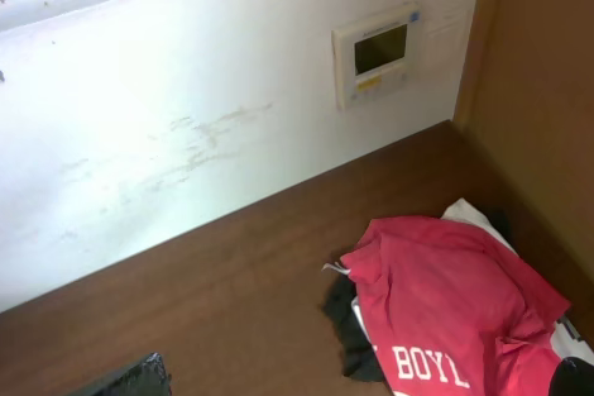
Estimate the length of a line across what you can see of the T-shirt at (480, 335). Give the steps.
Physical span ≈ 23.7 cm
Endpoints: (369, 335), (549, 335)
Span in the image = 549 - 369 = 180 px
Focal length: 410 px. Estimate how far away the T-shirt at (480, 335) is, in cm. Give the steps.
Distance = focal length × physical span / span in the image = 410 × 23.7 / 180 = 54.0 cm
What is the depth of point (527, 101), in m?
0.618
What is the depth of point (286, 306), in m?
0.603
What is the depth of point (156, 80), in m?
0.445
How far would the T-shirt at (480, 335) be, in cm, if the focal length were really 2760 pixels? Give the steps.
Distance = focal length × physical span / span in the image = 2760 × 23.7 / 180 = 363.4 cm
